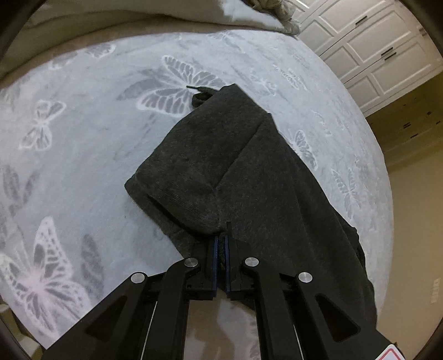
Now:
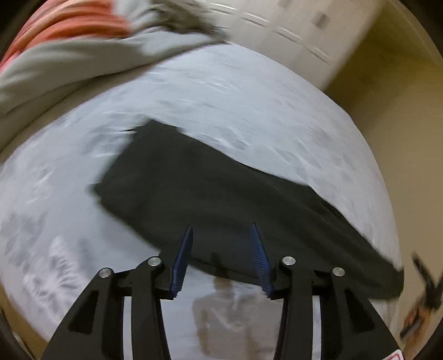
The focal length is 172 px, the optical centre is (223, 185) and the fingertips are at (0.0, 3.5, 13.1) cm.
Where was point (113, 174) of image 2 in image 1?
[169, 148]
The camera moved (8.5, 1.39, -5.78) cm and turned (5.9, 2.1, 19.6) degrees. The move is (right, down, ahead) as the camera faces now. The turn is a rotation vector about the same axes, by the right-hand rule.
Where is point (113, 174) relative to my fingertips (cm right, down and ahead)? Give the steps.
Match in image 1: (169, 148)
Lens distortion: too large to triangulate
Depth by eye ≈ 17.4 cm
Right of the camera ≈ -13.2 cm
Down from the camera ≈ -1.4 cm
From the fingertips = (right, down, depth) − fingertips = (-13.2, -1.4, 17.4) − (0.0, 3.5, 13.1) = (-13.2, -4.9, 4.3) cm
Between the fingers? no
